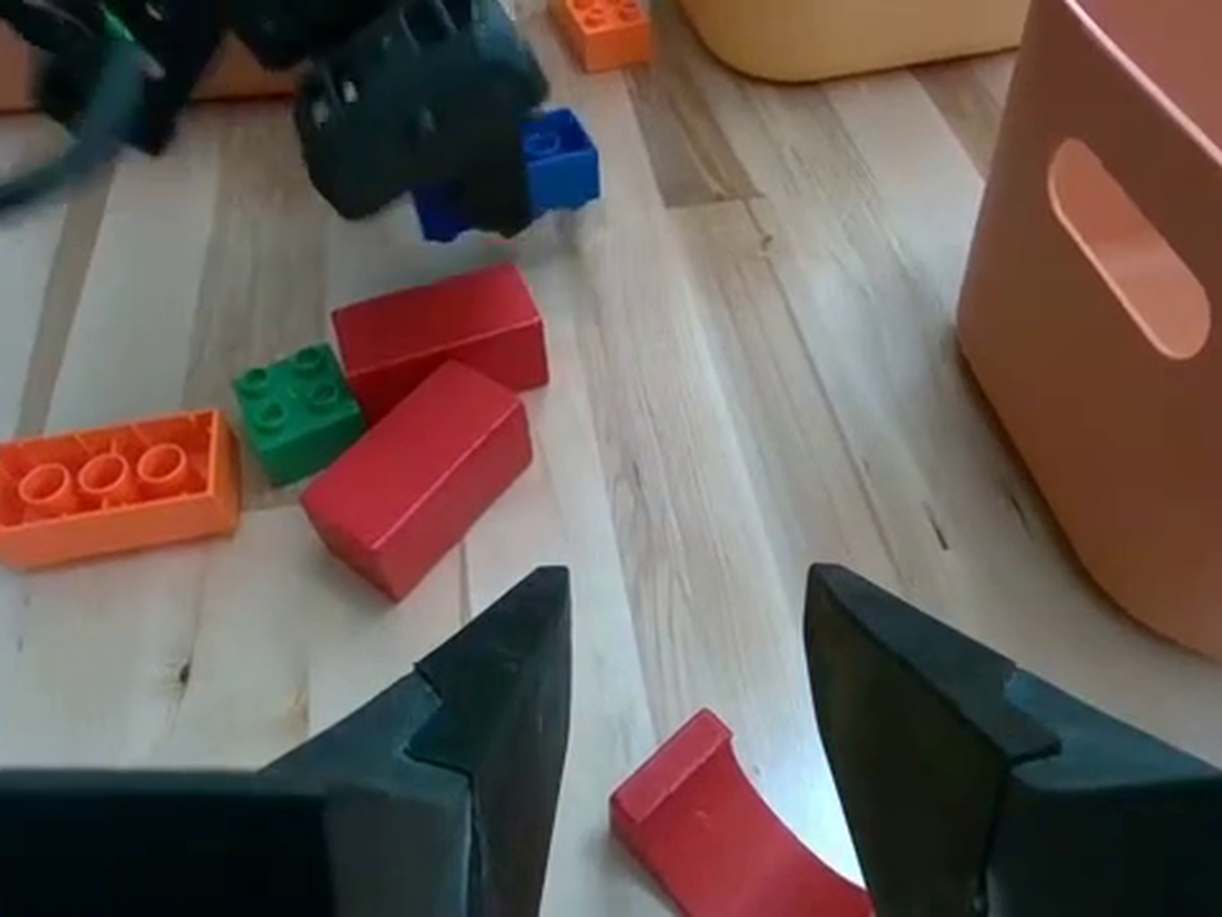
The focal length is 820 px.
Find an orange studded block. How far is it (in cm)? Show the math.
Position in the image: (115, 487)
Edges: (93, 428), (113, 551)
Span in pixels = √((113 - 93)² + (551 - 428)²) = 125 px
Actual span ≈ 3.7 cm
Distance = focal length × actual span / span in pixels = 820 × 3.7 / 125 = 24.3 cm
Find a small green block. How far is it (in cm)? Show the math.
Position in the image: (301, 411)
Edges: (247, 437), (348, 389)
Span in pixels = √((348 - 247)² + (437 - 389)²) = 112 px
Actual span ≈ 3.3 cm
Distance = focal length × actual span / span in pixels = 820 × 3.3 / 112 = 24.2 cm
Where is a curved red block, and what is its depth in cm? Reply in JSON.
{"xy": [698, 826], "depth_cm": 18.3}
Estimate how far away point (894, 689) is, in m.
0.076
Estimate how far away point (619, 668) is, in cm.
21.9
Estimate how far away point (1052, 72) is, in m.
0.190
